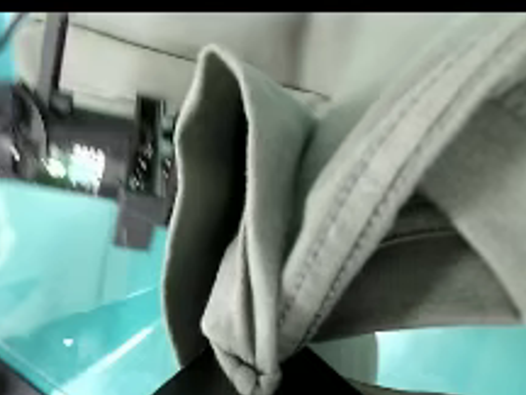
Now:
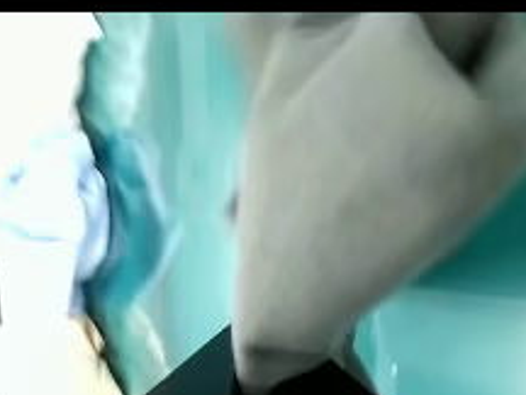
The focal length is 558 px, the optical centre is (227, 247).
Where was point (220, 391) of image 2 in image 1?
on the gripper
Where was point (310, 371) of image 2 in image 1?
on the gripper
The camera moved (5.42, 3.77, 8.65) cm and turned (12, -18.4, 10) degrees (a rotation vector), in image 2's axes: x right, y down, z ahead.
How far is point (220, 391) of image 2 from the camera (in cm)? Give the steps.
In image 1: it moves with the camera, so can't triangulate
Estimated depth ≈ 11.8 cm
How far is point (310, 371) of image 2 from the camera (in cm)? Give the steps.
In image 1: it moves with the camera, so can't triangulate
Estimated depth ≈ 12.6 cm
